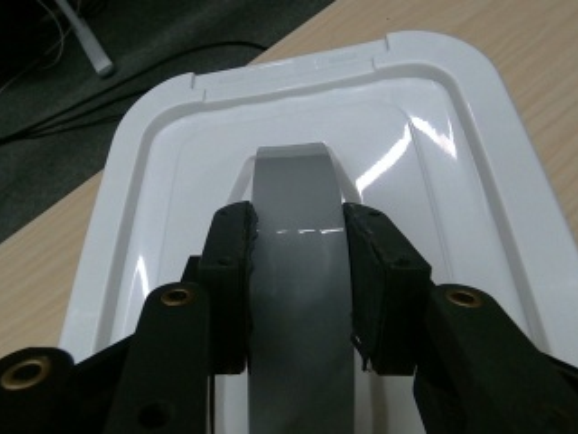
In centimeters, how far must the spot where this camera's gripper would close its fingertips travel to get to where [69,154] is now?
146.4

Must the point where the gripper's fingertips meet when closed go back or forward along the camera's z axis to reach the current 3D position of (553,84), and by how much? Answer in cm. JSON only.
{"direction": "forward", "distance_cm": 19.7}

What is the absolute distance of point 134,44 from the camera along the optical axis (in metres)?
1.565

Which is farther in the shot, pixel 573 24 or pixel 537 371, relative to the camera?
pixel 573 24

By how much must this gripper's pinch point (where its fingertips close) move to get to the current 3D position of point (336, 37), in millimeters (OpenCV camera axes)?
(44, -184, 274)

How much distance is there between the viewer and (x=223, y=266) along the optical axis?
3.03 inches

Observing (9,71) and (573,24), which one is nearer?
(573,24)

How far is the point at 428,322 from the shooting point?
0.240 feet

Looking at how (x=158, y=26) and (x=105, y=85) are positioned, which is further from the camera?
(x=158, y=26)

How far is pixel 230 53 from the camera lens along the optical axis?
1.409m

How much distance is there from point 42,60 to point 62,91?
29.0 centimetres

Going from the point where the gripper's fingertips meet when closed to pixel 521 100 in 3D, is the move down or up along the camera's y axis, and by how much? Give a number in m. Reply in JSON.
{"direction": "up", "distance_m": 0.097}

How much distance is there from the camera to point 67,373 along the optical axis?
5.7 cm

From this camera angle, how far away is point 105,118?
1.387 m

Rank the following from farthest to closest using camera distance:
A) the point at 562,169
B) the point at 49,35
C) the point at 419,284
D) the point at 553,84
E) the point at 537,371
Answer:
the point at 49,35
the point at 553,84
the point at 562,169
the point at 419,284
the point at 537,371

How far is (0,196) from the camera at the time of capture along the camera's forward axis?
4.279 feet

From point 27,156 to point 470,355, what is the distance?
5.451 ft

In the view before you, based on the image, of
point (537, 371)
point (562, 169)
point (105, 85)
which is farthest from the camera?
point (105, 85)

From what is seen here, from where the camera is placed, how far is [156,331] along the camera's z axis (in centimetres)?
6.2

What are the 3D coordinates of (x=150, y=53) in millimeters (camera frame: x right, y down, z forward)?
(-547, -646, 1511)

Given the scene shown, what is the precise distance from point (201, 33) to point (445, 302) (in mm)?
1650

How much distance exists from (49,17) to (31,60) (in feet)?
0.792

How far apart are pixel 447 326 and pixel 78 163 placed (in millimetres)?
1461

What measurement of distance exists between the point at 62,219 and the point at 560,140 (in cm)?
40.8

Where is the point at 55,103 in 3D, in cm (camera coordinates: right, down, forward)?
(-92.6, -44.7, 148.7)

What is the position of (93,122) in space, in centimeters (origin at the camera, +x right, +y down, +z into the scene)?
(-71.9, -34.8, 139.0)

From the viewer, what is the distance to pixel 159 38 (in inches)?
60.89
